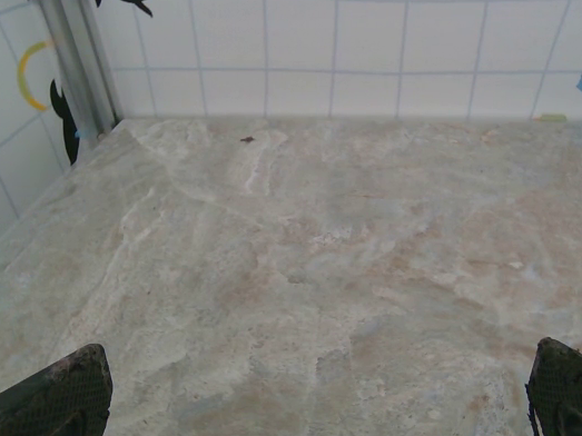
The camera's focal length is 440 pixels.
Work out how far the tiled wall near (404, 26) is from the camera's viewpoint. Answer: Around 43.3 cm
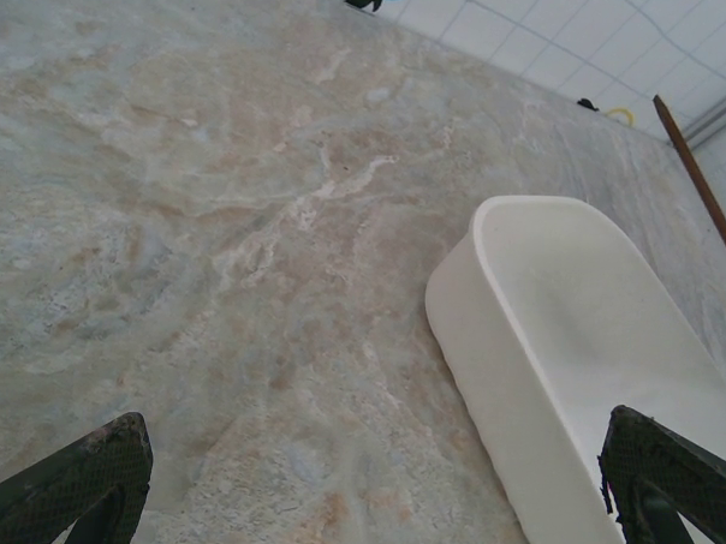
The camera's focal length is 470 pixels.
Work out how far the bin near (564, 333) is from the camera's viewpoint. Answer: Around 33.4 cm
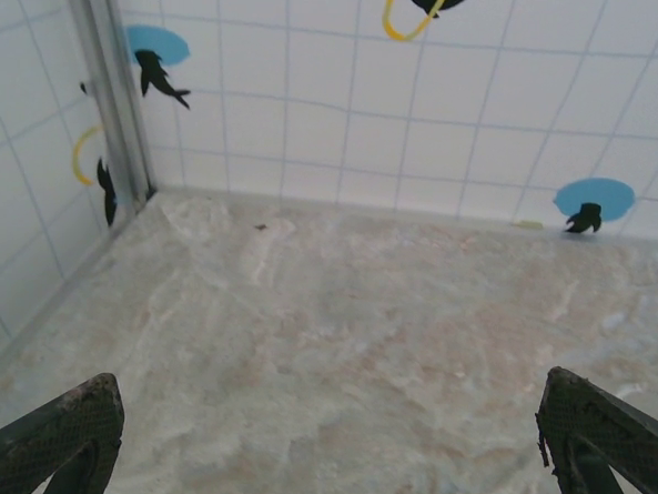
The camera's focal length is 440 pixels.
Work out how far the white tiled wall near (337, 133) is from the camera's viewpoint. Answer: Around 51.3 cm
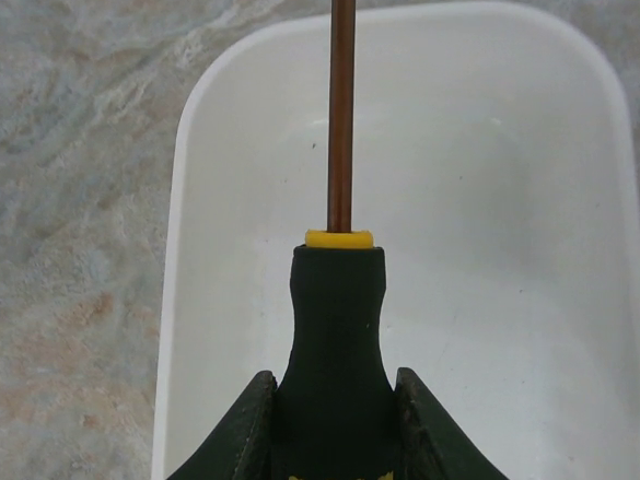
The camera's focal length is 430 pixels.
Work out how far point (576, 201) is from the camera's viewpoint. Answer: Around 16.8 cm
